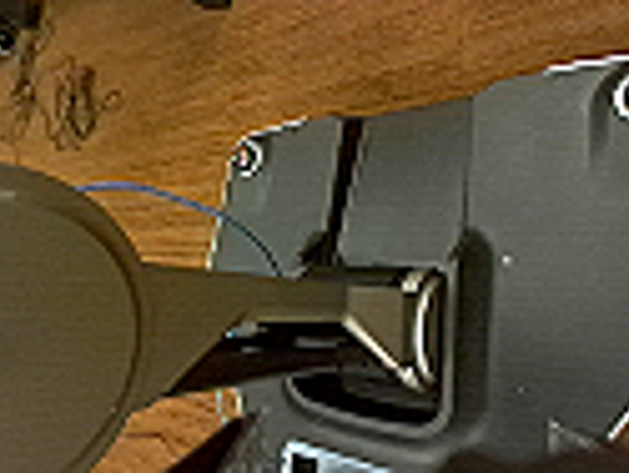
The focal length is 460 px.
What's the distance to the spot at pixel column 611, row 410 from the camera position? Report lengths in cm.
38.2 centimetres.
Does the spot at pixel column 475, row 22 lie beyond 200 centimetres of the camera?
Nope.
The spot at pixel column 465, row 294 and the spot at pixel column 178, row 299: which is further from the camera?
The spot at pixel column 465, row 294.
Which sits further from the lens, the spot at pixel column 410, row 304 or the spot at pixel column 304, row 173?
The spot at pixel column 304, row 173.
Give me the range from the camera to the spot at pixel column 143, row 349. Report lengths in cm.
21.4 centimetres.
